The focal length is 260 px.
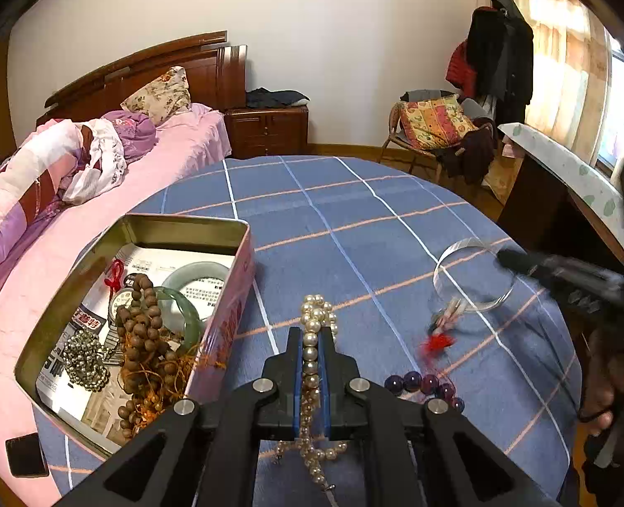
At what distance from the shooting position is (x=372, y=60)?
1.542 meters

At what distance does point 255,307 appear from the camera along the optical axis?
20.0cm

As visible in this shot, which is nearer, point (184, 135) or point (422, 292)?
point (422, 292)

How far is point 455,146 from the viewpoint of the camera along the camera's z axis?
1.091 m

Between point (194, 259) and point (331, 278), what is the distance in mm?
129

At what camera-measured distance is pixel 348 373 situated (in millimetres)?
85

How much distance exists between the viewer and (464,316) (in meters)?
0.199

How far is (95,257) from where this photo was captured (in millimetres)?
173

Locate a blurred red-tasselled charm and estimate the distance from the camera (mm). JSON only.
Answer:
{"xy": [442, 338], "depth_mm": 170}

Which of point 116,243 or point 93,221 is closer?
point 116,243

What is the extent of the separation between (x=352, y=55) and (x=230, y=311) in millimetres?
2094

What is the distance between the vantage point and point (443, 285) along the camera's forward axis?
0.741ft

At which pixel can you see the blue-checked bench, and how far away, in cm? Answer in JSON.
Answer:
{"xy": [346, 215], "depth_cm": 29.6}

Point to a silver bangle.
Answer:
(467,273)

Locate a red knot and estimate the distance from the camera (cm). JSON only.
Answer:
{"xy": [116, 273], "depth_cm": 19.1}

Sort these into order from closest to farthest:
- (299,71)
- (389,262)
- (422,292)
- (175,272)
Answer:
1. (175,272)
2. (422,292)
3. (389,262)
4. (299,71)

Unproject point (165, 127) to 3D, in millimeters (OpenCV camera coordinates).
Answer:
(-834, -744, 1177)

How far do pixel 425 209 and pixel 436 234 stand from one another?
51 millimetres

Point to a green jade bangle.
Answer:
(188,319)

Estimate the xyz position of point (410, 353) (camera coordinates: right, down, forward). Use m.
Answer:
(0.075, 0.075, 0.173)

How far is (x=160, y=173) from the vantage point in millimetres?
737

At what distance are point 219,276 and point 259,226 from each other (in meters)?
0.084

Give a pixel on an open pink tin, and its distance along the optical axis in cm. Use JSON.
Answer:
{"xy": [222, 327], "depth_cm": 14.6}
